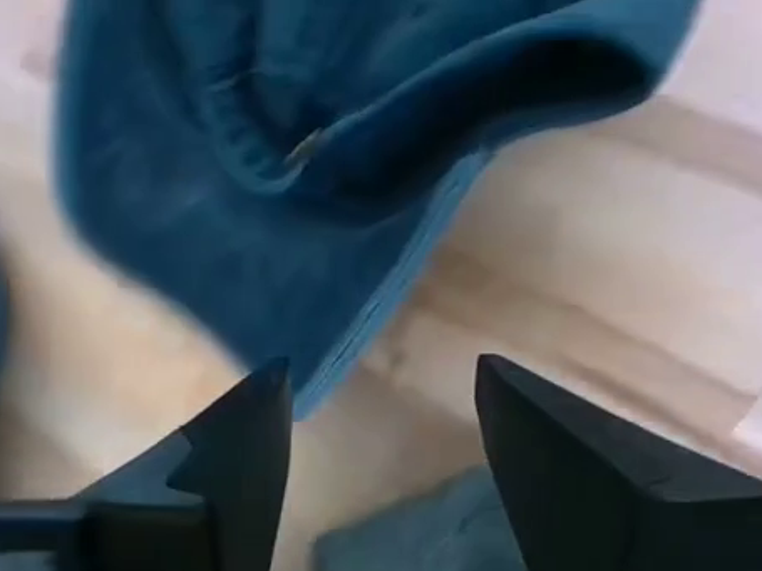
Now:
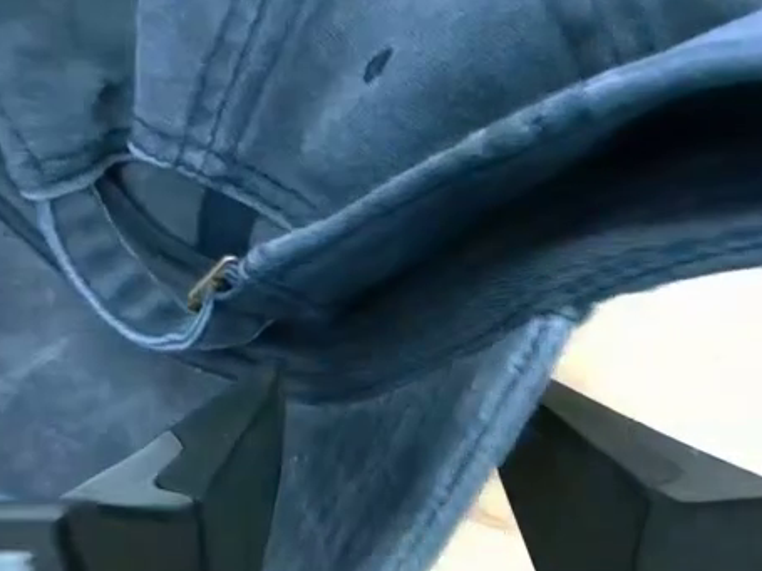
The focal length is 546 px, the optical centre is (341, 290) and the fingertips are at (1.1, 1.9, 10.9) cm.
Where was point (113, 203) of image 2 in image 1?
[239, 101]
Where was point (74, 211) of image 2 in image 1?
[223, 101]
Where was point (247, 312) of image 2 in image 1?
[322, 168]
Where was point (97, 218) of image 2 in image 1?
[235, 107]
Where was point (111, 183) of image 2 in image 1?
[239, 87]
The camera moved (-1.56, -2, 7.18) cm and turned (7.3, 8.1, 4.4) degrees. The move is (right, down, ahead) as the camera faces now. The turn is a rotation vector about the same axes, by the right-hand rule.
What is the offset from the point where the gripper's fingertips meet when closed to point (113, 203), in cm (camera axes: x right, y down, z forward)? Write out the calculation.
Match in image 1: (239, 101)
Lens distortion: small
Without the rotation = (239, 101) rotated by (-7.3, -8.1, -4.4) degrees = (150, 182)
Parallax in x = 150 - 113 = 37 px
Pixels from centre = 150 - 341 = -191 px
Depth = (focal length × move right - pixels from centre × move ahead) / parallax = (546 × (-1.56) - (-191) × 7.18) / 37 = (-851.76 - (-1371.38)) / 37 = 519.62 / 37 = 14.0 cm
Right of the camera = (x - centre x) × depth / focal length = (113 - 341) × 14.0 / 546 = -5.8 cm
Down from the camera = (y - centre y) × depth / focal length = (203 - 290) × 14.0 / 546 = -2.2 cm
From the fingertips = (right, down, depth) - fingertips = (-5.8, -2.2, 14.0) - (1.1, 1.9, 10.9) = (-6.9, -4.1, 3.1) cm
Between the fingers? no
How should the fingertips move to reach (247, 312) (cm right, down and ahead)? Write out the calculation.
Match in image 1: (322, 168)
Lens distortion: small
Without the rotation = (322, 168) rotated by (-7.3, -8.1, -4.4) degrees = (238, 243)
Parallax in y = 243 - 312 = -69 px
Pixels from centre = 243 - 290 = -47 px
Depth = (focal length × move down - pixels from centre × move ahead) / parallax = (546 × (-2) - (-47) × 7.18) / (-69) = (-1092 - (-337.46)) / (-69) = -754.54 / (-69) = 10.9 cm
Right of the camera = (x - centre x) × depth / focal length = (247 - 341) × 10.9 / 546 = -1.9 cm
Down from the camera = (y - centre y) × depth / focal length = (312 - 290) × 10.9 / 546 = 0.4 cm
From the fingertips = (right, down, depth) - fingertips = (-1.9, 0.4, 10.9) - (1.1, 1.9, 10.9) = (-3.0, -1.5, 0.0) cm
Between the fingers? maybe
